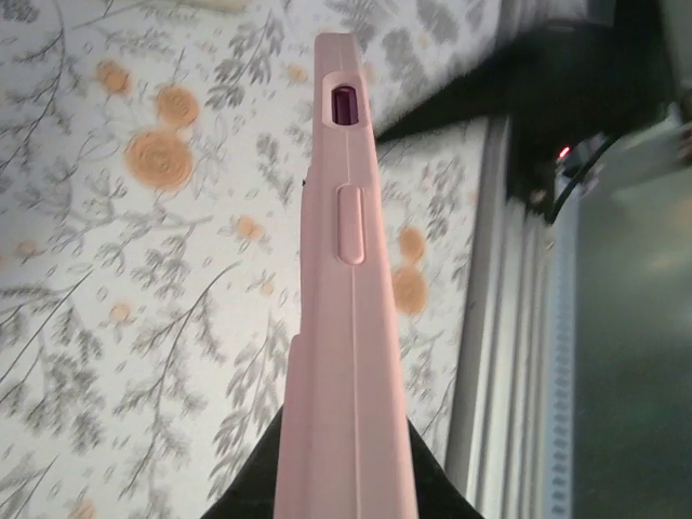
### Checking: how far is the spot at <248, 170> from my camera right now (mm)? Leave out the unit.
312

### Give the depth of the spot at <18, 316> relative to the camera. Report lengths in mm. Leave out the unit.
219

### Is the spot at <278, 291> or is the spot at <517, 68> the farther one from the camera?
spot at <278, 291>

### Does the spot at <436, 315> lie farther from the camera than the spot at <625, 194>?
no

### depth of the spot at <325, 218>
Report lengths in mm. Leave out the unit.
75

